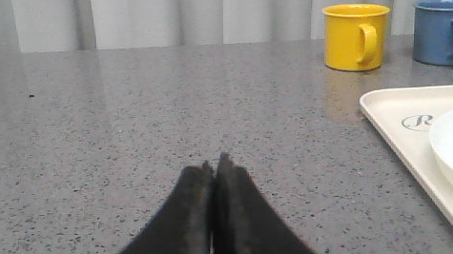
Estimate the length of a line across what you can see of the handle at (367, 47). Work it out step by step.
True span ≈ 4.4 cm
Edge pixels: (366, 62), (369, 25)
Apparent span = √((369 − 366)² + (62 − 25)²) = 37 px
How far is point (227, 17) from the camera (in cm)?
71.2
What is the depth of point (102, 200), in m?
0.31
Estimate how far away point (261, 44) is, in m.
0.71
